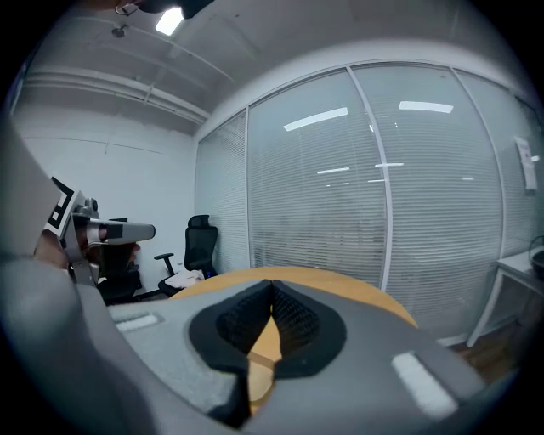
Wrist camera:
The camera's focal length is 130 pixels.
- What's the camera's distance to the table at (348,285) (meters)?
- roughly 0.58 metres
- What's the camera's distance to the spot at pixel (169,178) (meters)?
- roughly 1.61 metres
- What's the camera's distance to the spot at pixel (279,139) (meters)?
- roughly 1.02 metres
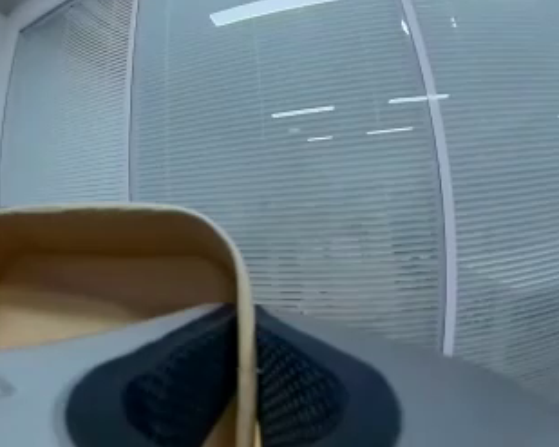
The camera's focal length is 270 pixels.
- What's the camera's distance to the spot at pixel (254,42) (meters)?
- roughly 0.84 metres
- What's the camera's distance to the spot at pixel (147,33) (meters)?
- roughly 0.91 metres
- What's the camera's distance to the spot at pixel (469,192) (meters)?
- roughly 0.77 metres
